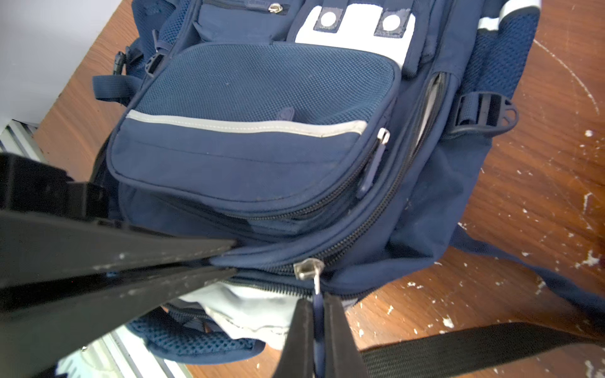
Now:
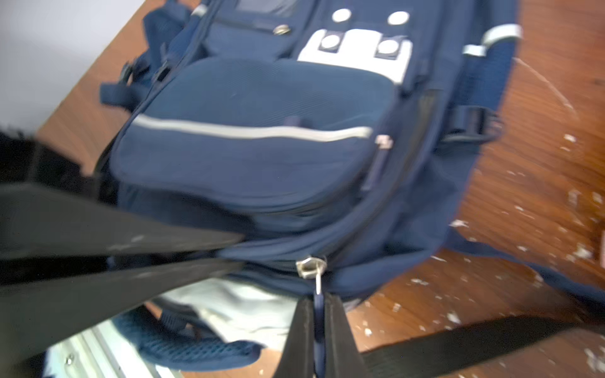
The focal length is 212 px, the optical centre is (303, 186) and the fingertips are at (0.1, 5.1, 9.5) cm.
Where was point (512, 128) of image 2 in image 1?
[525, 122]
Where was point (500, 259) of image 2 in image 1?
[501, 265]
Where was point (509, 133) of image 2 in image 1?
[520, 128]
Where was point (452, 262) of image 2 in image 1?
[450, 267]
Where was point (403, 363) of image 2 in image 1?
[395, 366]
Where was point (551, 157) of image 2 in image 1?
[565, 155]
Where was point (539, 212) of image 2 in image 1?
[548, 216]
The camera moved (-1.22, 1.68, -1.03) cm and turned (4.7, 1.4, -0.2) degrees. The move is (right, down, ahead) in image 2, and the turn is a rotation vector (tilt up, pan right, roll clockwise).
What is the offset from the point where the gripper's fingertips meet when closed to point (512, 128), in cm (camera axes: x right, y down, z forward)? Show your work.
In image 1: (525, 122)
Lens distortion: small
With the camera's turn undone = (525, 122) rotated by (-4.7, -1.4, 0.2) degrees = (510, 143)
Disparity in y = 143 - 128 = 15 px
Pixels from centre = 143 - 186 = -43 px
Depth = (focal length * move down - pixels from centre * move ahead) / disparity = (212 * 1.68 - (-43) * (-1.03)) / 15 = (356.16 - 44.29) / 15 = 311.87 / 15 = 20.8 cm
Right of the camera ~ 20.6 cm
Down from the camera ~ -5.4 cm
Offset = (right, down, depth) - fingertips = (20.6, -5.4, 20.8) - (0.1, 5.1, 9.5) = (20.5, -10.5, 11.3) cm
If I closed now, would that point be between the fingertips? no
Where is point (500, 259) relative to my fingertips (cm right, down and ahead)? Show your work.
In image 1: (501, 265)
Lens distortion: small
With the camera's turn undone = (501, 265) rotated by (-4.7, -1.4, 0.2) degrees = (498, 284)
Disparity in y = 284 - 259 = 25 px
Pixels from centre = 284 - 186 = 98 px
Depth = (focal length * move down - pixels from centre * move ahead) / disparity = (212 * 1.68 - 98 * (-1.03)) / 25 = (356.16 - (-100.94)) / 25 = 457.1 / 25 = 18.3 cm
Right of the camera ~ 17.0 cm
Down from the camera ~ 5.9 cm
Offset = (right, down, depth) - fingertips = (17.0, 5.9, 18.3) - (0.1, 5.1, 9.5) = (16.9, 0.8, 8.8) cm
If I closed now, would that point be between the fingertips? no
